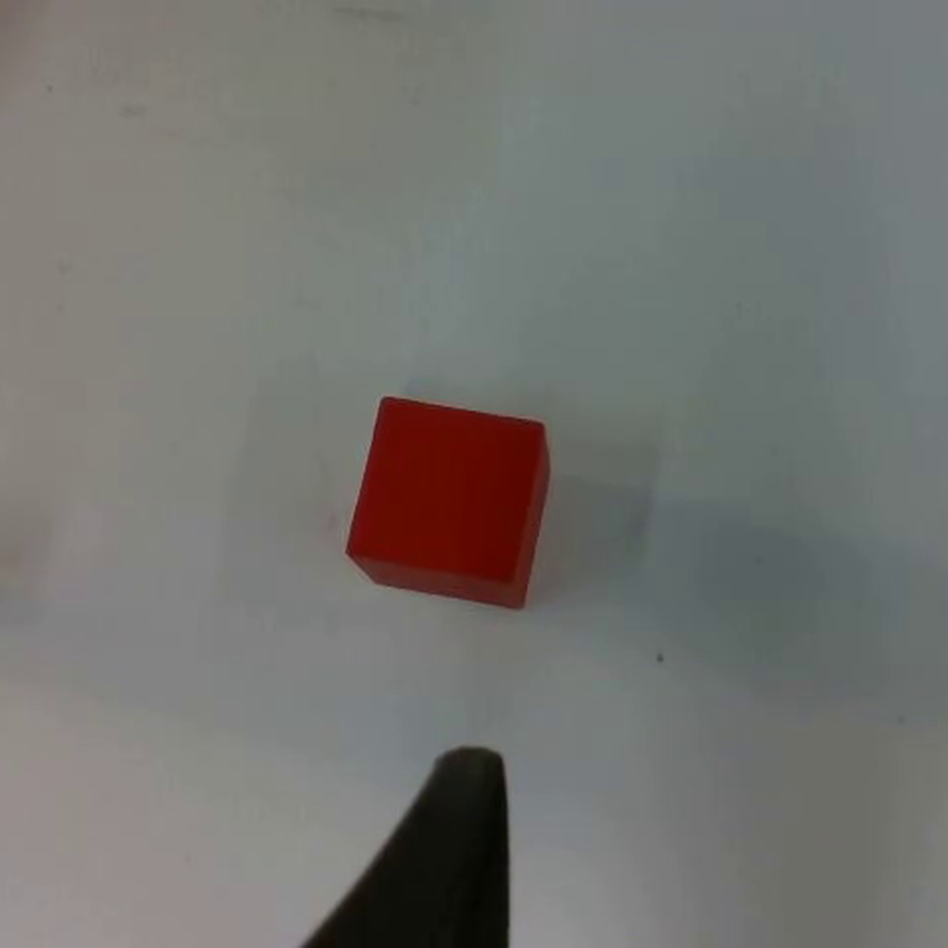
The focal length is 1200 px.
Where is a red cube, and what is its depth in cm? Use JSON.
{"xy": [449, 512], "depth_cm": 33.4}
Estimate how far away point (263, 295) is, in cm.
41.1
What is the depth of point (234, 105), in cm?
43.2
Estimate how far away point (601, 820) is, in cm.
35.9
